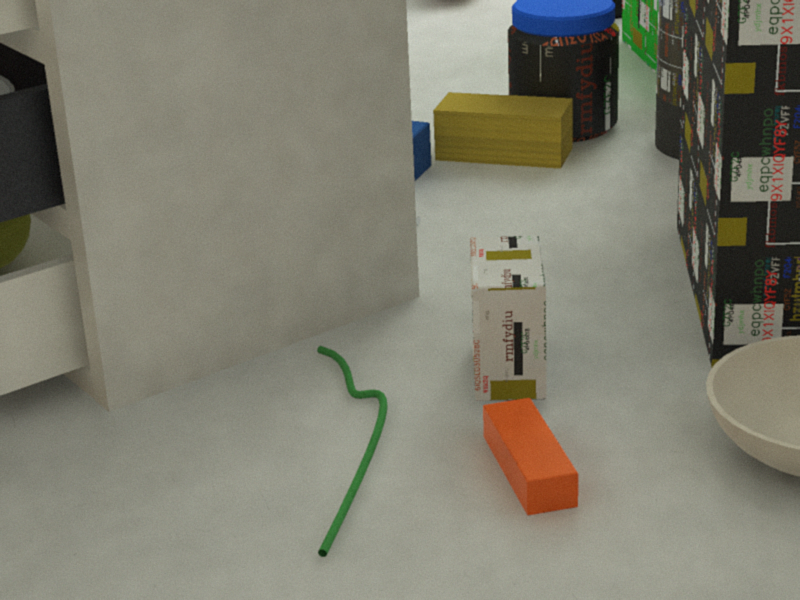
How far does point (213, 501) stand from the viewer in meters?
0.748

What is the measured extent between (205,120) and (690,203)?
30.2 centimetres

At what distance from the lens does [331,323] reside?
0.905m

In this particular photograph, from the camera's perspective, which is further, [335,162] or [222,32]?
[335,162]

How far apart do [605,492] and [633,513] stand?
21mm

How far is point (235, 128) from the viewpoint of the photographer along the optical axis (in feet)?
2.693

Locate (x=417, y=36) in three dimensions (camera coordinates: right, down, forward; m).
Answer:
(0.016, -0.241, 1.432)

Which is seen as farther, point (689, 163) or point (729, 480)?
point (689, 163)

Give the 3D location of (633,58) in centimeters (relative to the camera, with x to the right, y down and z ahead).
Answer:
(20.0, -20.7, 134.3)

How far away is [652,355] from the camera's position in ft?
2.822

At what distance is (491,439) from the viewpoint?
2.538 ft

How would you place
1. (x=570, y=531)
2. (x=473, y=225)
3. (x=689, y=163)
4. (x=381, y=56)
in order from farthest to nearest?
(x=473, y=225) → (x=689, y=163) → (x=381, y=56) → (x=570, y=531)

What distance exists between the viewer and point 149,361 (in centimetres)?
83.6

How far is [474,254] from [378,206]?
9.0 centimetres

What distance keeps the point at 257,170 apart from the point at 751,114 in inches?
10.18

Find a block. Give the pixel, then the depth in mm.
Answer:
(530,456), 735 mm

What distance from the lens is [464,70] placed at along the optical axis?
133.5 cm

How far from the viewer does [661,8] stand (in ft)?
3.605
